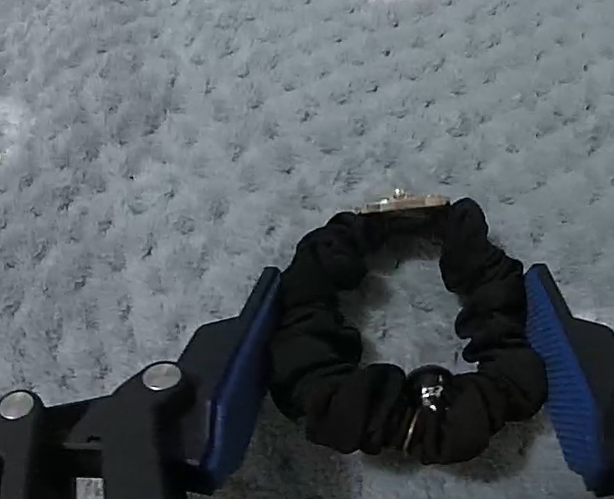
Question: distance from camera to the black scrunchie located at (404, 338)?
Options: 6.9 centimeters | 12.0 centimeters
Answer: 12.0 centimeters

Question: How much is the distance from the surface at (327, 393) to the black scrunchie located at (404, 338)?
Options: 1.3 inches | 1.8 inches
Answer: 1.3 inches

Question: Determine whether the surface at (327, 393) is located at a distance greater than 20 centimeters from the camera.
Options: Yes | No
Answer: No

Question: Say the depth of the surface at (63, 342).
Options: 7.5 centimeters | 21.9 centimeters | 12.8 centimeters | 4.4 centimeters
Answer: 12.8 centimeters

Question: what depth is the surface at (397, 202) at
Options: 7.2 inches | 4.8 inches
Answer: 4.8 inches

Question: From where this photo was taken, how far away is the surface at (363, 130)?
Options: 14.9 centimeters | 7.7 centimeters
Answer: 14.9 centimeters

